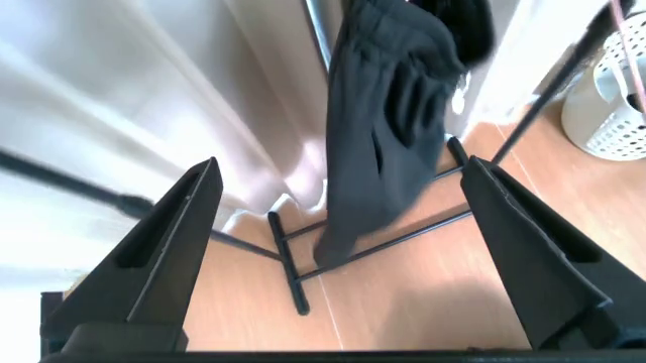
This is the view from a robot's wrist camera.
When you look at this picture and think about how far things are from the camera, which would you say is nearer, the point at x=302, y=111 or the point at x=300, y=244?
The point at x=302, y=111
How big is the depth gap between the point at x=313, y=332 and the point at x=153, y=115? A rough figure will do.
About 49 cm
The point at x=609, y=200 or the point at x=608, y=110, which one's closer?
The point at x=608, y=110
depth of the point at x=329, y=279
A rough figure will do.
About 122 cm
Give an estimate of the distance between the point at x=153, y=115 and the point at x=608, y=110. A rough figure will do.
About 122 cm
